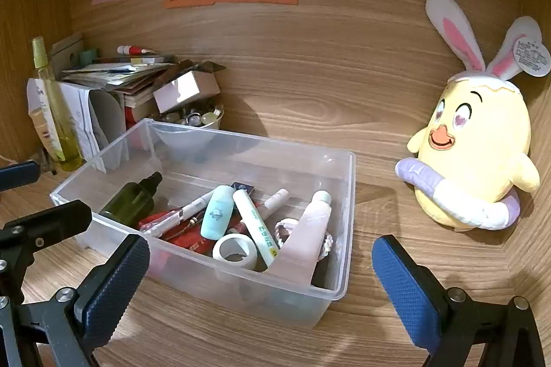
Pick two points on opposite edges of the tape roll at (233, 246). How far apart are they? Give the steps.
Real span ≈ 3.7 cm
Edges: (216, 243), (257, 255)
Apparent span = √((257 − 216)² + (255 − 243)²) = 43 px
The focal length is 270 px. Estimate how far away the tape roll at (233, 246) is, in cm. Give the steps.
Depth = focal length × real span ÷ apparent span = 270 × 3.7 ÷ 43 = 23.2 cm
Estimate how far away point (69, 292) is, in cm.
6.3
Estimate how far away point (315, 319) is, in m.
0.165
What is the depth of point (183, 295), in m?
0.208
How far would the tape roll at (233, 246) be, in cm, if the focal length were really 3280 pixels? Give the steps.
Depth = focal length × real span ÷ apparent span = 3280 × 3.7 ÷ 43 = 282.2 cm
